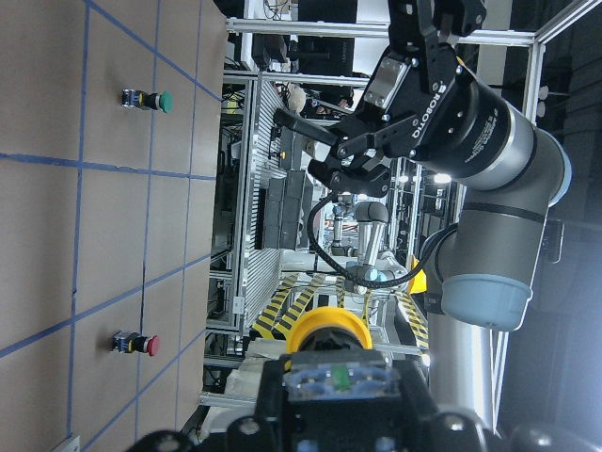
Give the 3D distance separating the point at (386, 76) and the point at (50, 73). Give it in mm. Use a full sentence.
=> The distance from the point at (386, 76) to the point at (50, 73) is 497 mm.
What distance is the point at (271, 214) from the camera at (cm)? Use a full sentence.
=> Measured from the camera, the point at (271, 214) is 212.4 cm away.
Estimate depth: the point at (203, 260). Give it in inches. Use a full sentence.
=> The camera sees the point at (203, 260) at a depth of 51.9 in.
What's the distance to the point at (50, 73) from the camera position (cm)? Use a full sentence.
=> From where the picture was taken, the point at (50, 73) is about 57.7 cm away.
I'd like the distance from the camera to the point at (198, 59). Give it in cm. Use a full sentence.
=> The point at (198, 59) has a depth from the camera of 111.9 cm.
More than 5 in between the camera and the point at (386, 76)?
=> Yes.
